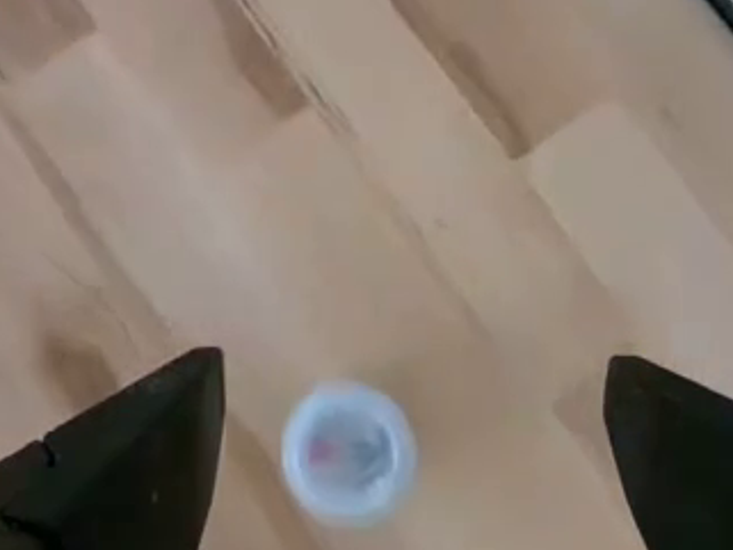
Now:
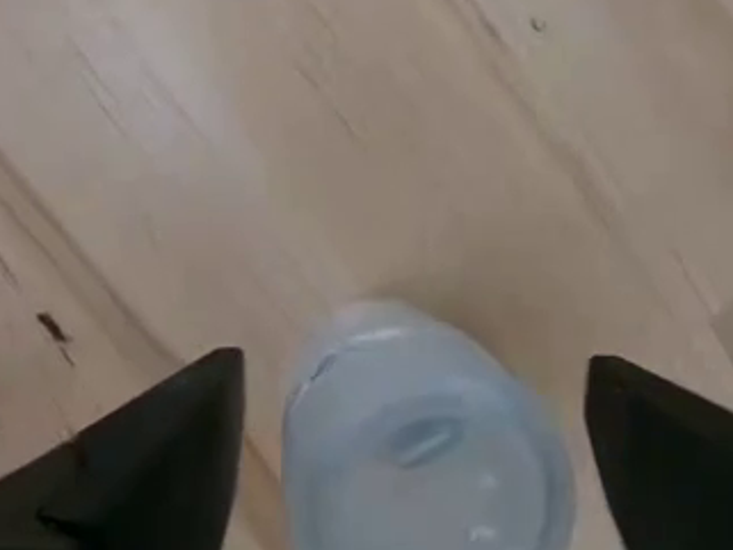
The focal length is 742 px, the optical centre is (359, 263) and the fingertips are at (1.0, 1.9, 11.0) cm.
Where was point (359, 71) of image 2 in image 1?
[338, 248]
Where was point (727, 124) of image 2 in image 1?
[555, 280]
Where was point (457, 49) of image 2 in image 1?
[393, 237]
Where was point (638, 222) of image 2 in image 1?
[502, 336]
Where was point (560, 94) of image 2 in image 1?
[454, 262]
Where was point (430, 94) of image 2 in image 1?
[378, 261]
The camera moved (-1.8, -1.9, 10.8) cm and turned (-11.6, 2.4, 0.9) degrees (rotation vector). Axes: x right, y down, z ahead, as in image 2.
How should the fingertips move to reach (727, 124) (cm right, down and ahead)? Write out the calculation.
Same point in image 1: (555, 280)
Lens distortion: small
With the camera's turn undone = (555, 280) rotated by (11.6, -2.4, -0.9) degrees = (524, 126)
Shift in x = 524 − 727 = -203 px
Pixels from centre = 524 − 359 = 165 px
Depth = (focal length × move right − pixels from centre × move ahead) / shift = (742 × (-1.8) − 165 × 10.8) / (-203) = (-1335.6 − 1782) / (-203) = -3117.6 / (-203) = 15.4 cm
Right of the camera = (x − centre x) × depth / focal length = (727 − 359) × 15.4 / 742 = 7.6 cm
Down from the camera = (y − centre y) × depth / focal length = (124 − 263) × 15.4 / 742 = -2.9 cm
Offset = (right, down, depth) − fingertips = (7.6, -2.9, 15.4) − (1.0, 1.9, 11.0) = (6.6, -4.8, 4.4) cm
Between the fingers? no
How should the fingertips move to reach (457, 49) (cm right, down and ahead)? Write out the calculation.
Same point in image 1: (393, 237)
Lens distortion: small
With the camera's turn undone = (393, 237) rotated by (11.6, -2.4, -0.9) degrees = (361, 83)
Shift in x = 361 − 457 = -96 px
Pixels from centre = 361 − 359 = 2 px
Depth = (focal length × move right − pixels from centre × move ahead) / shift = (742 × (-1.8) − 2 × 10.8) / (-96) = (-1335.6 − 21.6) / (-96) = -1357.2 / (-96) = 14.1 cm
Right of the camera = (x − centre x) × depth / focal length = (457 − 359) × 14.1 / 742 = 1.9 cm
Down from the camera = (y − centre y) × depth / focal length = (49 − 263) × 14.1 / 742 = -4.1 cm
Offset = (right, down, depth) − fingertips = (1.9, -4.1, 14.1) − (1.0, 1.9, 11.0) = (0.9, -6.0, 3.1) cm
Between the fingers? no
